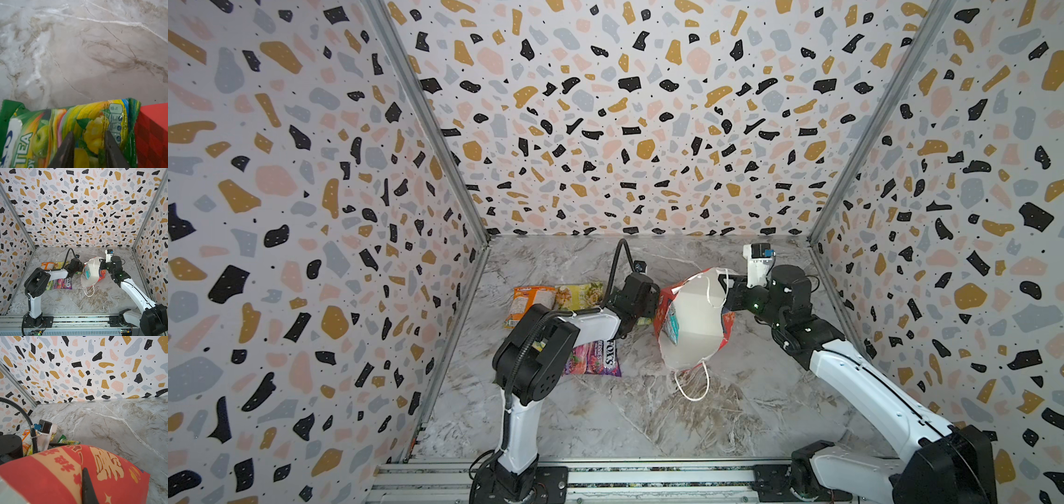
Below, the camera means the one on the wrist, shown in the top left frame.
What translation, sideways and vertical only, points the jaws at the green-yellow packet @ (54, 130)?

3.1 cm to the left, 0.3 cm up

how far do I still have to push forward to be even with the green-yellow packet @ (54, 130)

0.6 cm

